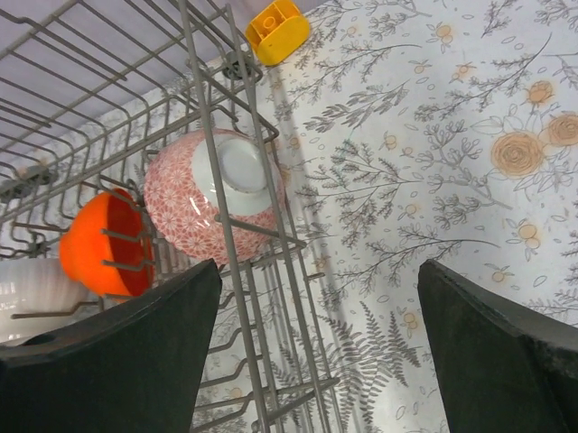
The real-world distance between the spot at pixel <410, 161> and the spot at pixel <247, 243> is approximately 6.4 inches.
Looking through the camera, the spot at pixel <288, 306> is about 14.6 inches away.
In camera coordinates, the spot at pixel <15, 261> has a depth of 14.4 inches.
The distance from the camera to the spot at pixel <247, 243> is 12.0 inches.
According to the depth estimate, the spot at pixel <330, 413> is 13.1 inches from the camera.
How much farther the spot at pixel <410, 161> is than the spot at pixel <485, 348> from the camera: 10.3 inches.
